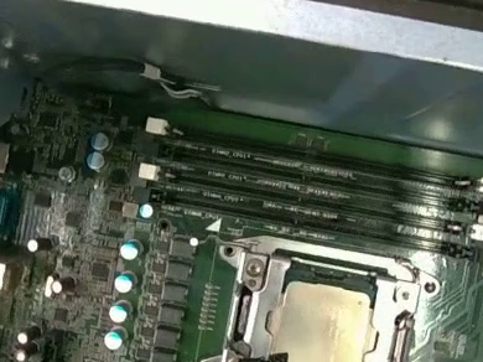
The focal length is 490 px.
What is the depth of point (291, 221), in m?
0.226
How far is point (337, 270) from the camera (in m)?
0.225
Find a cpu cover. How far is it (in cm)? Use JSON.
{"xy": [258, 294], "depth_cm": 22.1}
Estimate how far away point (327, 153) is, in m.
0.226
